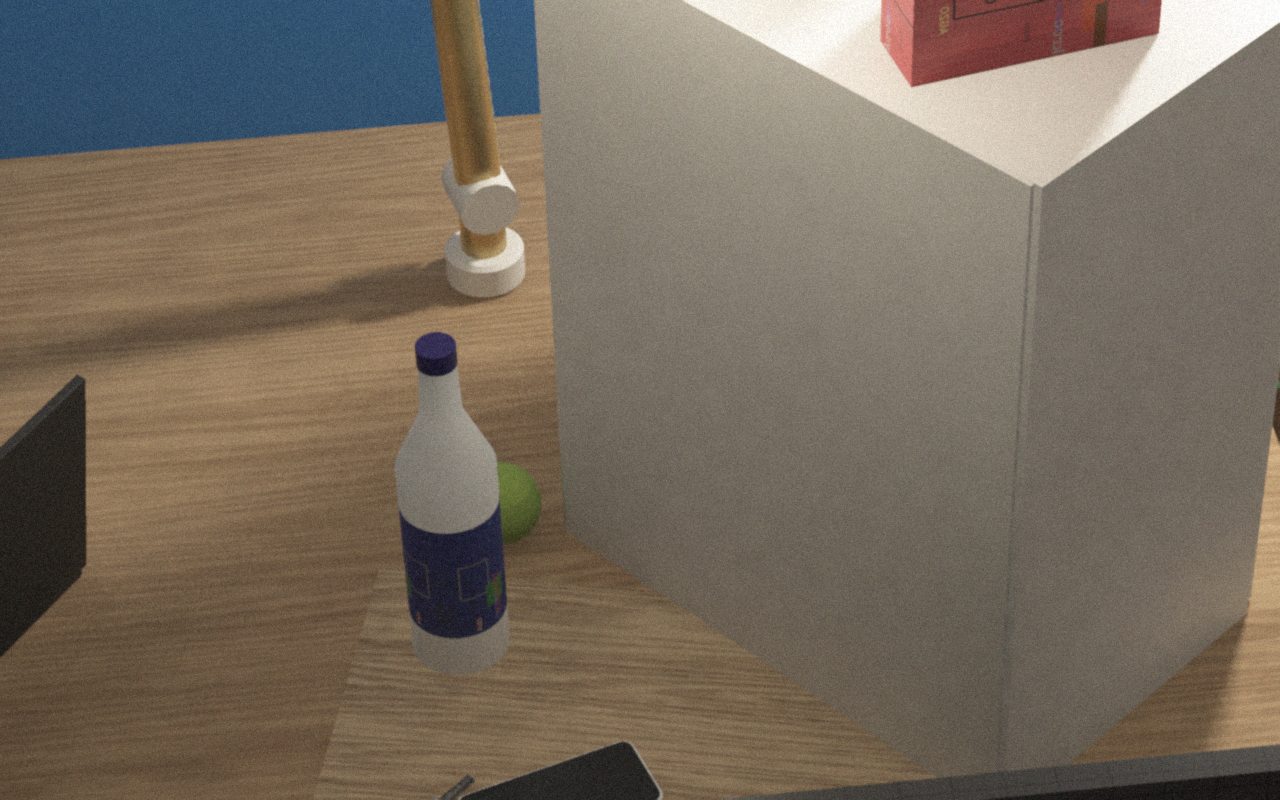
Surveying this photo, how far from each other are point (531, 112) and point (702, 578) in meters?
0.697

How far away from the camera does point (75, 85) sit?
10.182ft

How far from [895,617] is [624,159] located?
385 millimetres

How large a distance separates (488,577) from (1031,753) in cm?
42.8

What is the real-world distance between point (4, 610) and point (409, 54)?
2.442 feet

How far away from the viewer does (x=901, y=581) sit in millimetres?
2438

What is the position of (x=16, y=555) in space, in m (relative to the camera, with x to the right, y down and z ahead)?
(-0.477, 0.119, 2.600)

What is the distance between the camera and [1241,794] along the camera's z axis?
78.29 inches

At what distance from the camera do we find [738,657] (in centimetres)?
263.2

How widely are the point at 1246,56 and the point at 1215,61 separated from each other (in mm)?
32

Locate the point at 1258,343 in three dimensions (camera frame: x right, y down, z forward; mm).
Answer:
(445, -41, 2448)

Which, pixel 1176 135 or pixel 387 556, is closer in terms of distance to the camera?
pixel 1176 135

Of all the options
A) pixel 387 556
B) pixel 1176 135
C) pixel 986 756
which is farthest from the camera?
pixel 387 556

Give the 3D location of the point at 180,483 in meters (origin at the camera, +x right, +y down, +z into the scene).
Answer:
(-0.379, 0.069, 2.805)

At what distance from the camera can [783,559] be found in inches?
99.83

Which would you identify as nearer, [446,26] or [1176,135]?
[1176,135]

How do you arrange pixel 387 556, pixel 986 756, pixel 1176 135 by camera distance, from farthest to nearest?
1. pixel 387 556
2. pixel 986 756
3. pixel 1176 135

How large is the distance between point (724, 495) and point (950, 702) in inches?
9.22

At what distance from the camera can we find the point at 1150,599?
2515mm

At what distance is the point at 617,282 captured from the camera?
8.244 ft

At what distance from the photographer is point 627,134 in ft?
7.904

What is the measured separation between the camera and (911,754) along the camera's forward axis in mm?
2541

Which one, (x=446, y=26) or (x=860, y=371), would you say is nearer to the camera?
(x=860, y=371)
